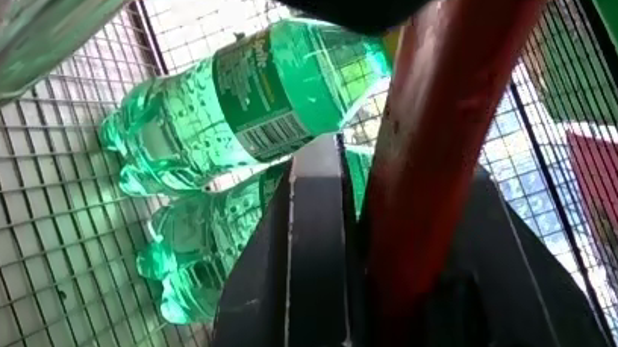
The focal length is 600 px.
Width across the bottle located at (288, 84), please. Roughly 5.6 centimeters.
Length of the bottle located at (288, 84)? Roughly 13.5 centimeters.
